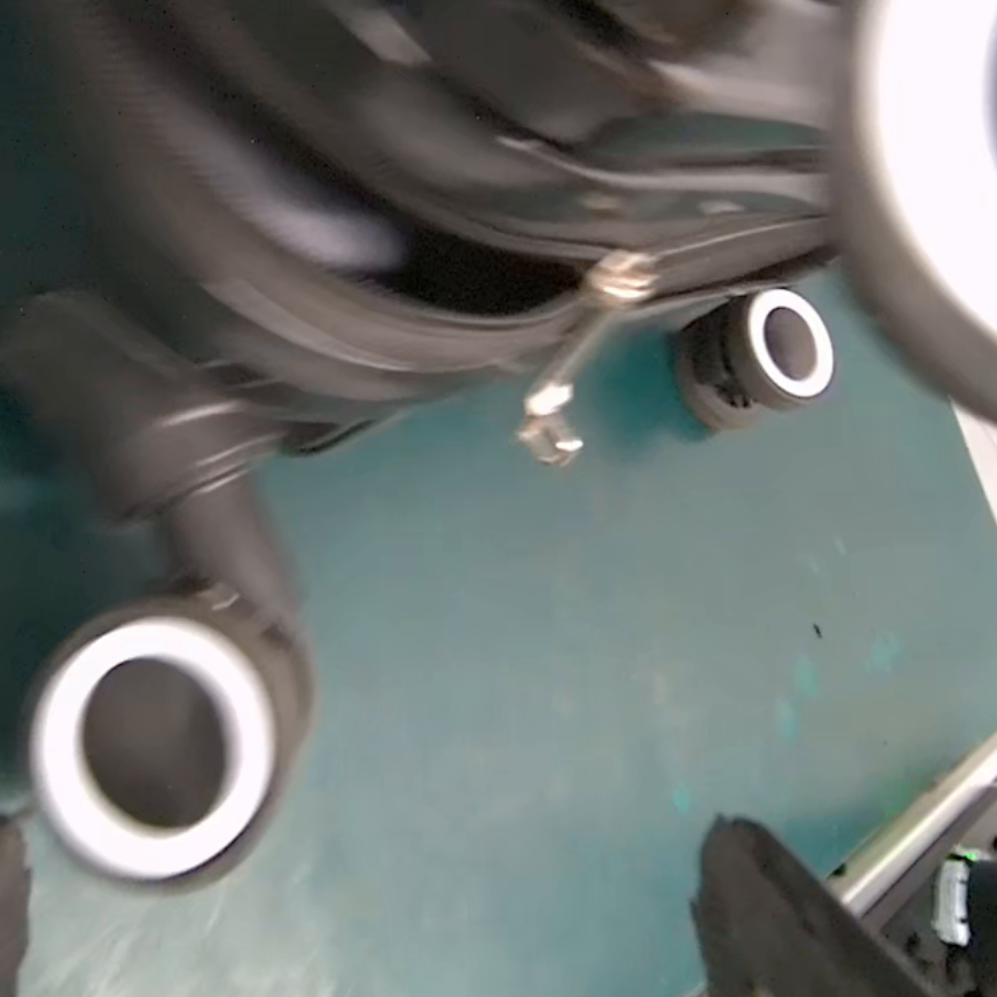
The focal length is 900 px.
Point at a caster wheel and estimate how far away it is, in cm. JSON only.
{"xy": [759, 351], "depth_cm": 37.9}
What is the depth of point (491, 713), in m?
0.29
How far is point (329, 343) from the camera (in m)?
0.14
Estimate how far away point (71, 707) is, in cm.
16.1
